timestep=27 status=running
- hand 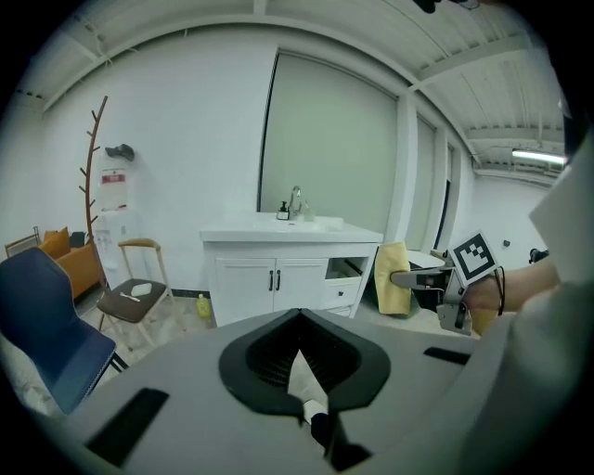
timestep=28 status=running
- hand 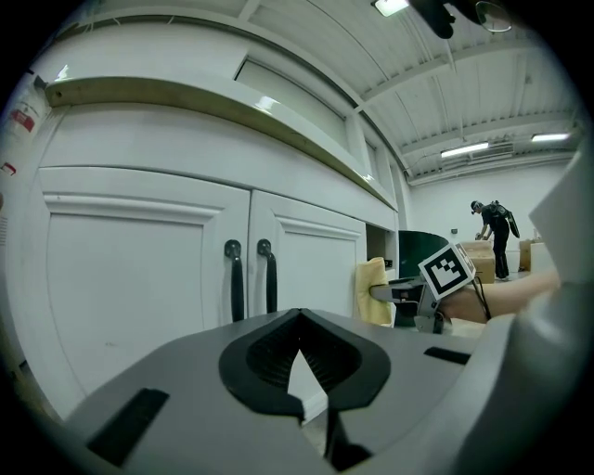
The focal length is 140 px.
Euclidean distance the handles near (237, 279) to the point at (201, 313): 5.7 centimetres
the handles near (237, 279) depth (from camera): 12.7 centimetres
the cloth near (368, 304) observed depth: 27.5 centimetres
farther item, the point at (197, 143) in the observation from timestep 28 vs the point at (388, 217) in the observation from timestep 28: The point at (388, 217) in the observation from timestep 28
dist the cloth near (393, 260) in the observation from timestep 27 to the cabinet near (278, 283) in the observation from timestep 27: 59.4 centimetres
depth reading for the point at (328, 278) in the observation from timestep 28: 24.3 centimetres
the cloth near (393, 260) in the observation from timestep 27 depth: 25.2 centimetres
